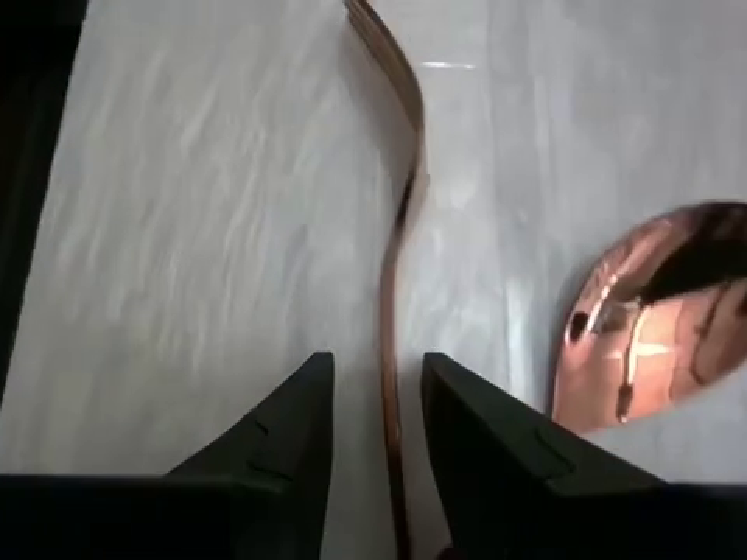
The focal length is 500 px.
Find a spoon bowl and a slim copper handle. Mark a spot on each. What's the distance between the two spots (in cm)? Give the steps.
Spoon bowl: pixel (674, 311), depth ≈ 10.2 cm
Slim copper handle: pixel (389, 318), depth ≈ 11.0 cm
Gap in the image plane ≈ 5.7 cm
Depth gap = 11.0 - 10.2 = 0.8 cm
Total distance = sqrt(gap in the image plane^2 + depth gap^2) = sqrt(5.7^2 + 0.8^2) = 5.8 cm
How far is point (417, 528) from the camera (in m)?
0.10
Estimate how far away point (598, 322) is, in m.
0.10
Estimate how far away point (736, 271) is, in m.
0.10
